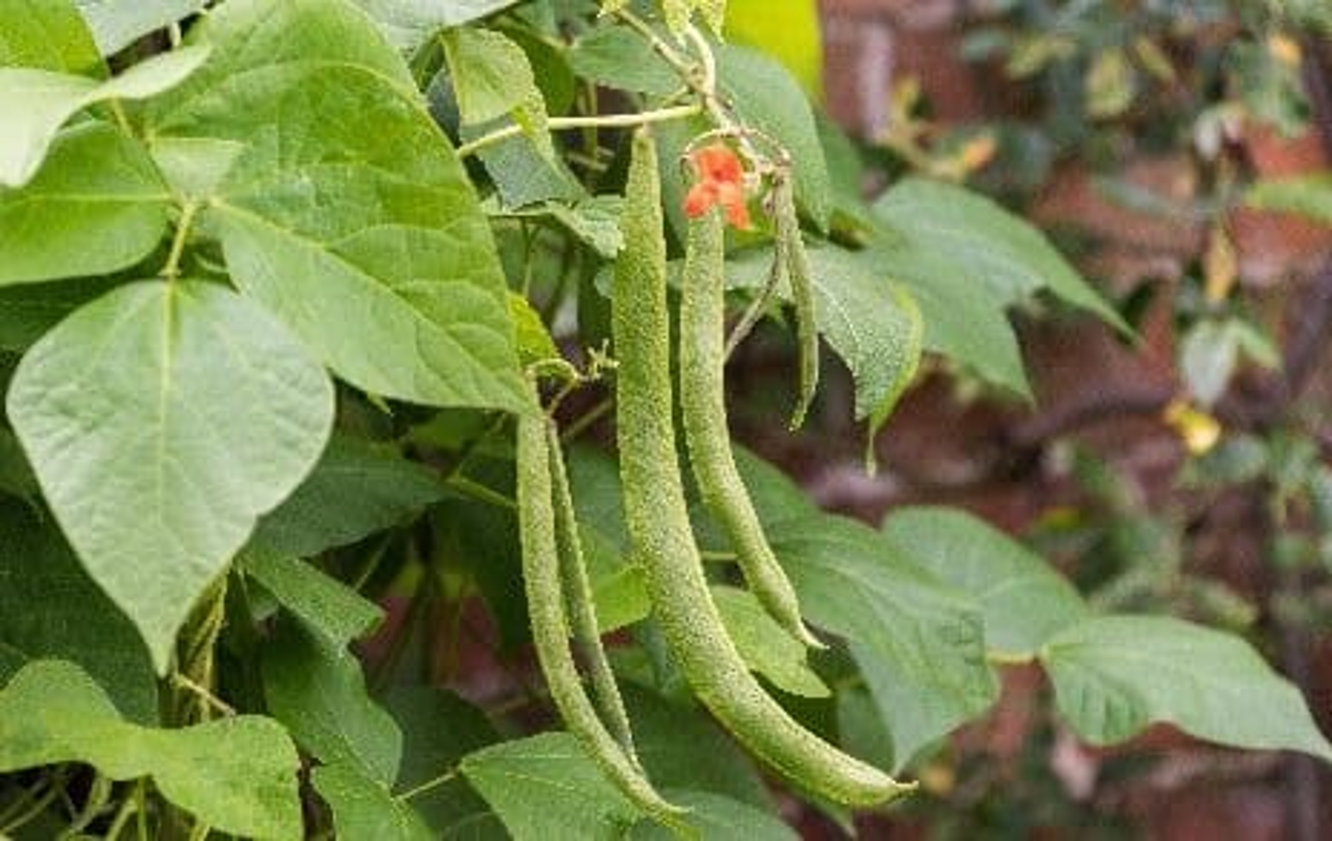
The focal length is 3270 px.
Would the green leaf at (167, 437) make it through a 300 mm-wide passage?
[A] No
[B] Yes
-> [B]
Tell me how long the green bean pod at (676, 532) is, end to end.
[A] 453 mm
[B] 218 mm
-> [B]
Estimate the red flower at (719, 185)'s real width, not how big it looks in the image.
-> 20 mm
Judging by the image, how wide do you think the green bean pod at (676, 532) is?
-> 20 mm
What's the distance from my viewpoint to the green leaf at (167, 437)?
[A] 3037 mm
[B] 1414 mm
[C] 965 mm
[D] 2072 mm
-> [C]
